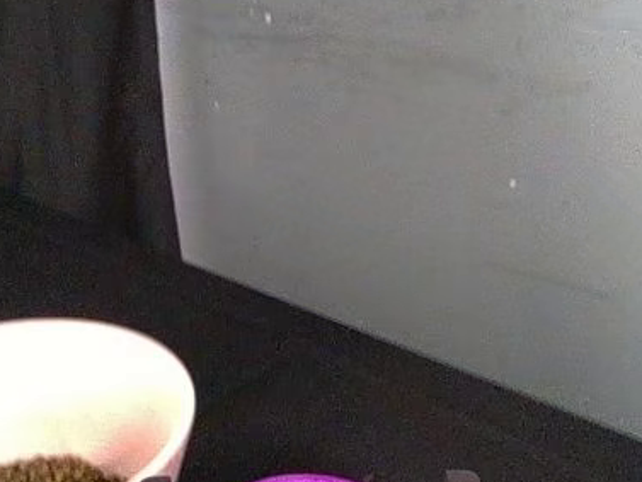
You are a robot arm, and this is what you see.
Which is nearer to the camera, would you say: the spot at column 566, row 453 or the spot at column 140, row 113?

the spot at column 566, row 453

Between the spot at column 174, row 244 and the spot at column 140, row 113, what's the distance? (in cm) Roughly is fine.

18 cm

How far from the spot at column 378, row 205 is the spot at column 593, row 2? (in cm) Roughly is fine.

30 cm

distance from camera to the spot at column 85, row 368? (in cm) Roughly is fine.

29 cm

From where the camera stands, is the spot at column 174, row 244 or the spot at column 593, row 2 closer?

the spot at column 593, row 2

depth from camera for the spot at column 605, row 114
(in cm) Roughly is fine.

62 cm

